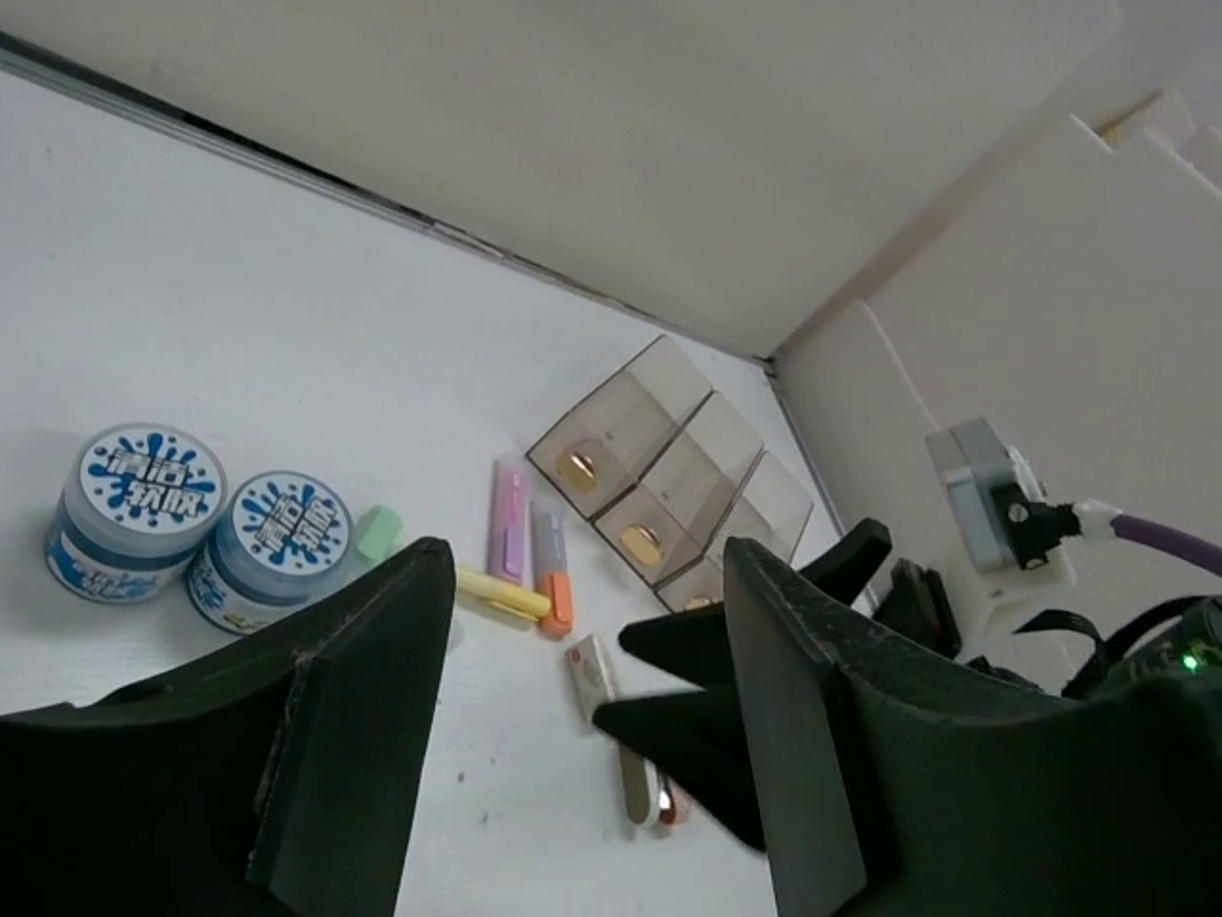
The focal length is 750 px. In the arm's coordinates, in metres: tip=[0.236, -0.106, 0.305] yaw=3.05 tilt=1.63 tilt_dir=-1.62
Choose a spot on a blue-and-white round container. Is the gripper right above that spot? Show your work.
Blue-and-white round container: pixel (142, 497)
Spot straight below the gripper: (182, 880)
Gap right in the picture ≈ -0.084 m
Gap up in the picture ≈ 0.131 m
Picture right, in the arm's axes = (cos(yaw), sin(yaw)) = (cos(3.05), sin(3.05)) = (-0.996, 0.091)
Picture up, in the arm's axes = (-sin(yaw), cos(yaw)) = (-0.091, -0.996)
Move = gap right * picture right + gap up * picture up = -0.084 * (-0.996, 0.091) + 0.131 * (-0.091, -0.996) = (0.072, -0.138) m
Target = tip + move = (0.236, -0.106) + (0.072, -0.138) = (0.308, -0.244) m
Distance to move = sqrt(0.072^2 + (-0.138)^2) = 0.156 m
Lined up (within 0.02 m)? 0.156 >= 0.02, so no
